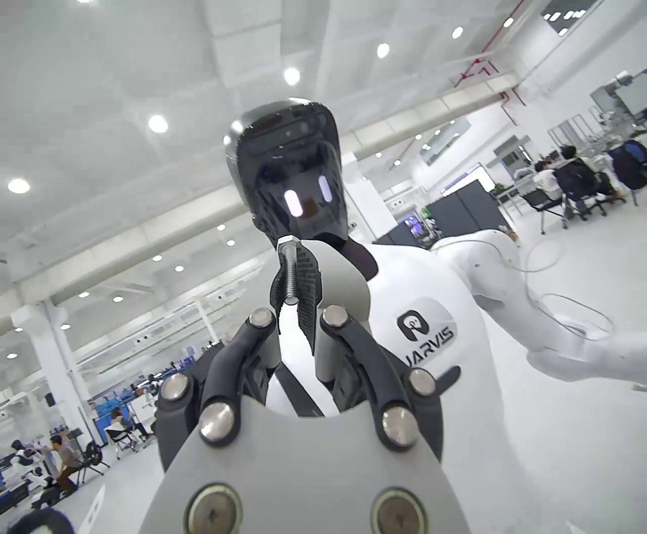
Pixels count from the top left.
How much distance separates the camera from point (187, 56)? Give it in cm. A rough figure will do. 252
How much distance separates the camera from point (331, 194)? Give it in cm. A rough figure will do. 34
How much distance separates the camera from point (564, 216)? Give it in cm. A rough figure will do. 267
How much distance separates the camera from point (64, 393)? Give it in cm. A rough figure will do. 400
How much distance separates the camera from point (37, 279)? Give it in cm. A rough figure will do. 387
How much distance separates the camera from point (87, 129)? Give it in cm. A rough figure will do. 265
